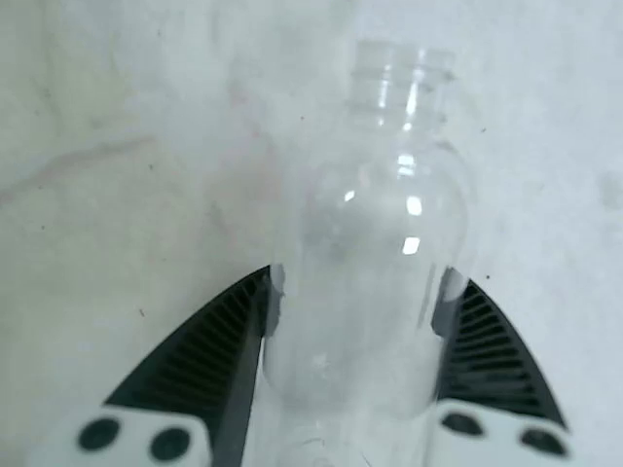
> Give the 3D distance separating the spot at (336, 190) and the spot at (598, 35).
3.6 inches
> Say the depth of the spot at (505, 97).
5.2 inches
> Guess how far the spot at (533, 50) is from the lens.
5.1 inches
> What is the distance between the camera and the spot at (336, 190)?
4.9 inches
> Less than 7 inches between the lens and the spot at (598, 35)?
yes
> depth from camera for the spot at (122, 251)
5.2 inches
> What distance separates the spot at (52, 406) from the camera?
5.6 inches
